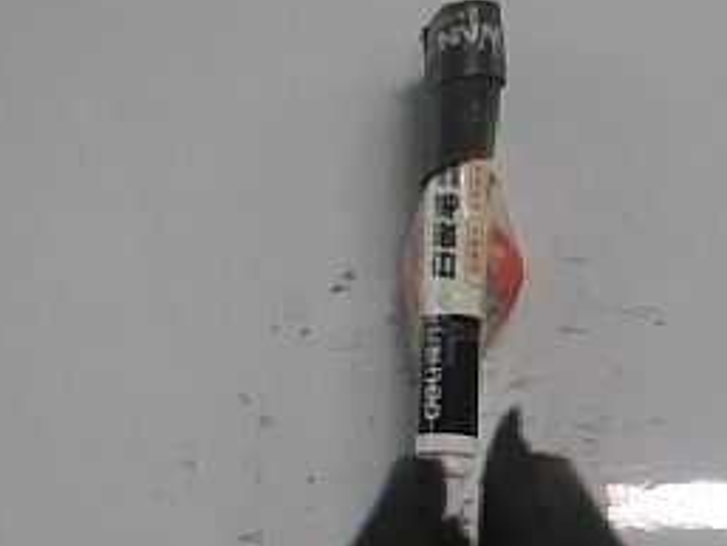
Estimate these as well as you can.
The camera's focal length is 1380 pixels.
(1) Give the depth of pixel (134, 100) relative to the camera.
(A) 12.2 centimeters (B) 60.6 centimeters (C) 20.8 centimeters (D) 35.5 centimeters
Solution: (D) 35.5 centimeters
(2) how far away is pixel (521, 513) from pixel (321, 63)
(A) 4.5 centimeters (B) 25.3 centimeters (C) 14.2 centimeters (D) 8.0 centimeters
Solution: (B) 25.3 centimeters
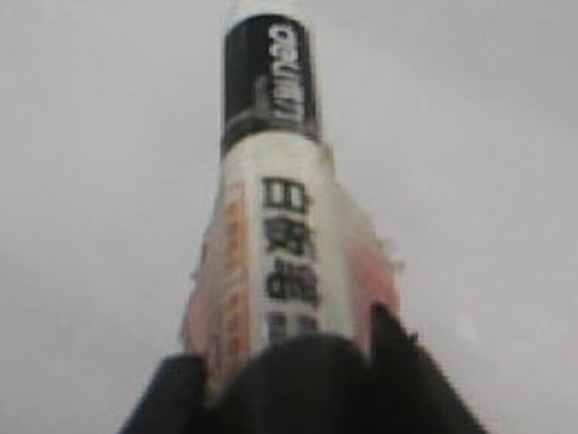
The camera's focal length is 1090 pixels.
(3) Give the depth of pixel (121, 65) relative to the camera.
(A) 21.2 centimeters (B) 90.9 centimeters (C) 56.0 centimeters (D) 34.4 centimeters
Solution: (D) 34.4 centimeters
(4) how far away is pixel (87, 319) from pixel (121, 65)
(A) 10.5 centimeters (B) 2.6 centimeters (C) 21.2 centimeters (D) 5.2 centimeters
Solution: (A) 10.5 centimeters
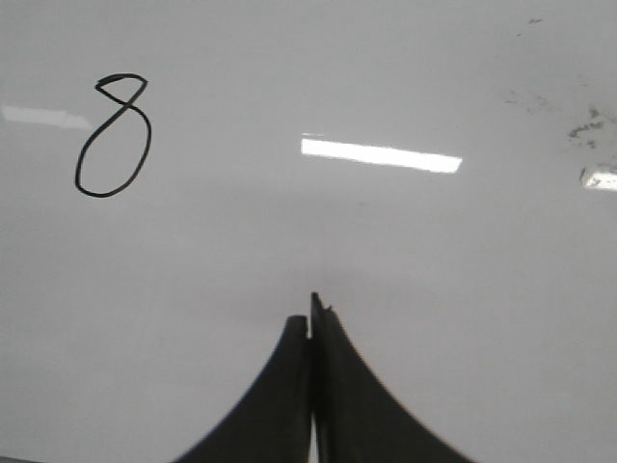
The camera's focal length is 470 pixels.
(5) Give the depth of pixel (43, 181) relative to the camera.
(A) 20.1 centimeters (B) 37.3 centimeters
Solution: (B) 37.3 centimeters
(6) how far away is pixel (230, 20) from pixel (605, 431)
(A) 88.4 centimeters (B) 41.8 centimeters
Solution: (B) 41.8 centimeters
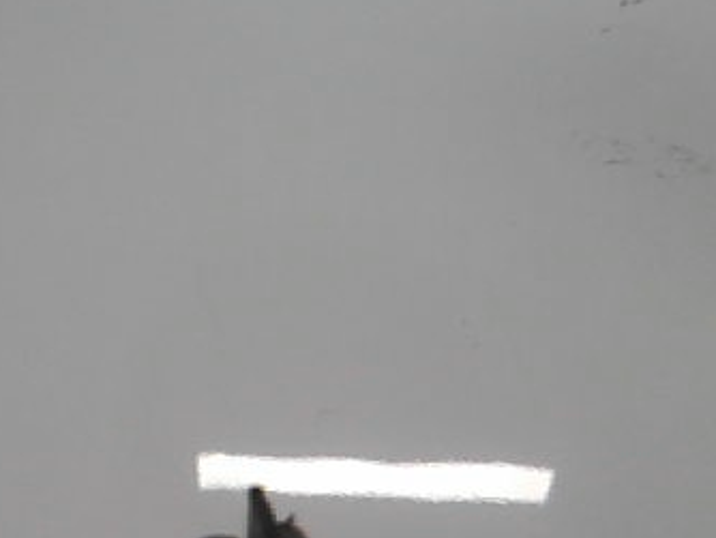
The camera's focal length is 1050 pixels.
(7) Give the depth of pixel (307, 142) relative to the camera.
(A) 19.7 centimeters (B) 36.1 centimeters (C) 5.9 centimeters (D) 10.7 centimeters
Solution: (B) 36.1 centimeters
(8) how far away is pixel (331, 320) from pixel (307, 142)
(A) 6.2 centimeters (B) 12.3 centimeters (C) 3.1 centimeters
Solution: (A) 6.2 centimeters
